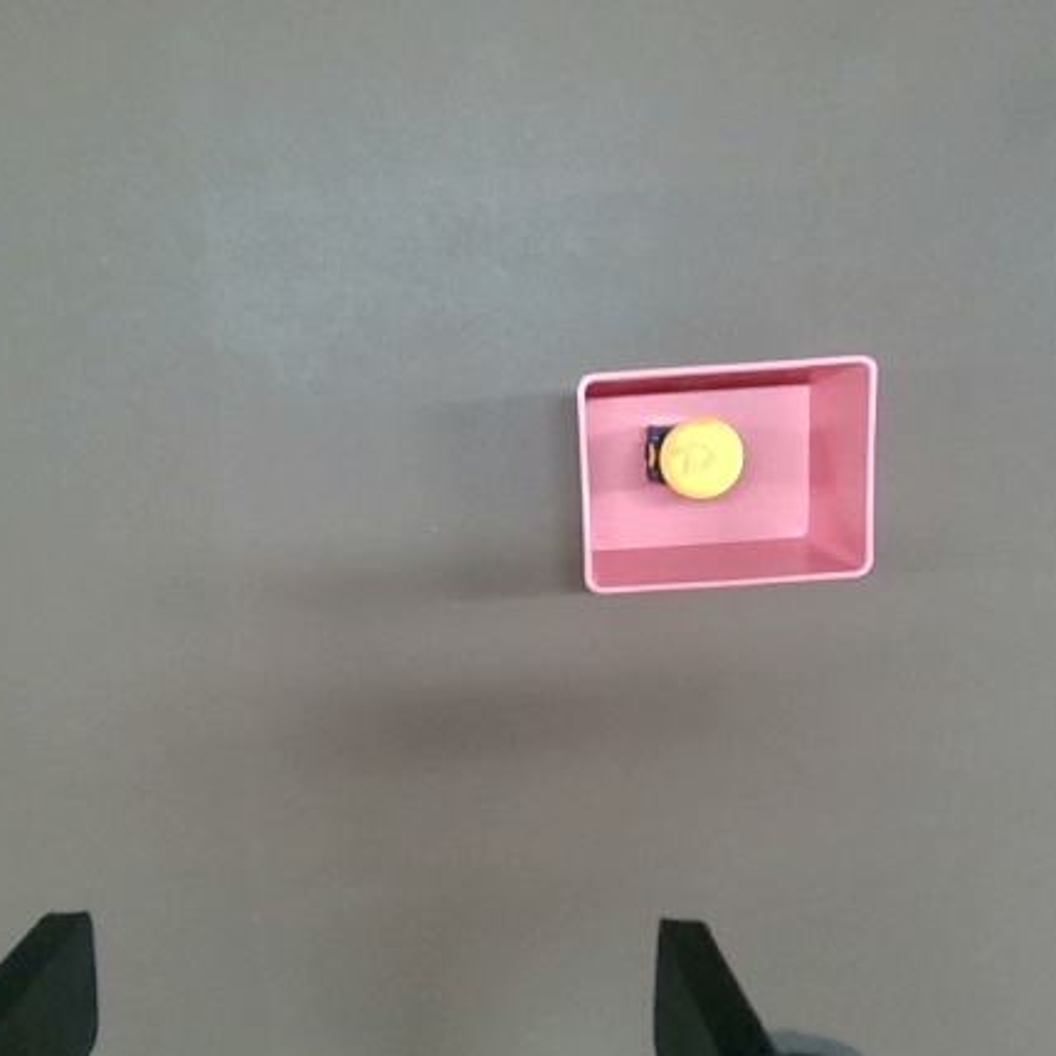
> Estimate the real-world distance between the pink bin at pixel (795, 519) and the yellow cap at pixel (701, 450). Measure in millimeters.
119
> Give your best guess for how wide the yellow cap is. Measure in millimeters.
40
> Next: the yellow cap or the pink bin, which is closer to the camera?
yellow cap
